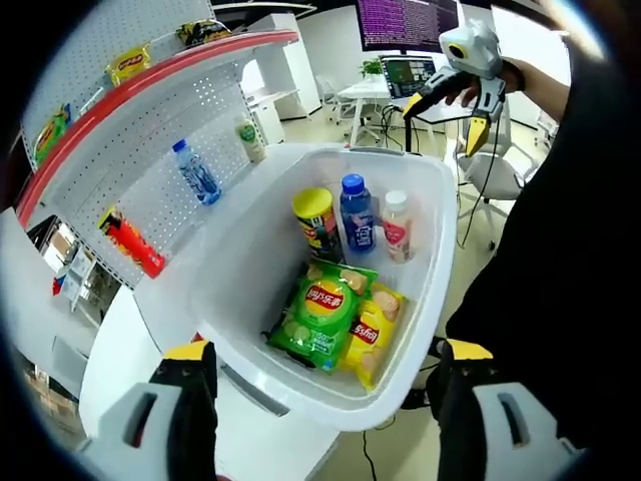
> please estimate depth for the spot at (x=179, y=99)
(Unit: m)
0.391 m.
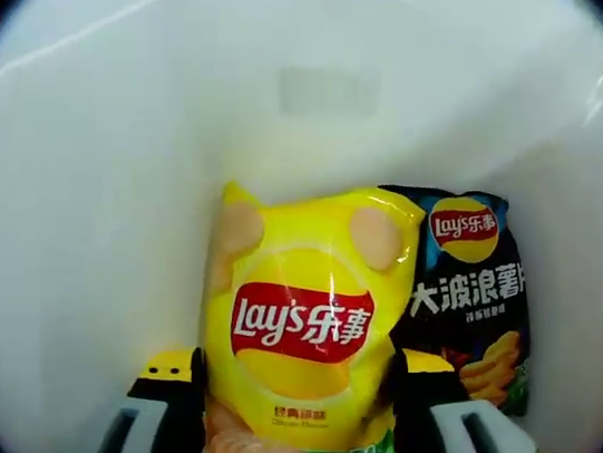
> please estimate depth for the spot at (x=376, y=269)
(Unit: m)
0.104 m.
